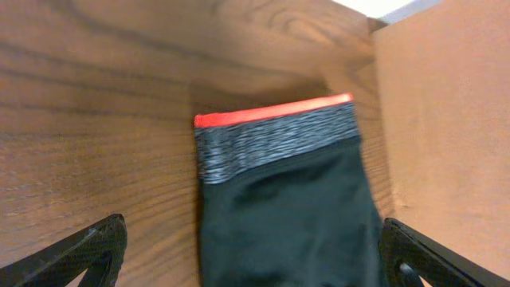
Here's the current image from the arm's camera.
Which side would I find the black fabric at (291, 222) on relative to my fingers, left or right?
Right, judging by the image.
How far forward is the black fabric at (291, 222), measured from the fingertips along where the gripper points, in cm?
Something like 9.6 centimetres.
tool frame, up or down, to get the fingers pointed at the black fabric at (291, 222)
It's down.
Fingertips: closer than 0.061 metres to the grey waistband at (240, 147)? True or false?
False.
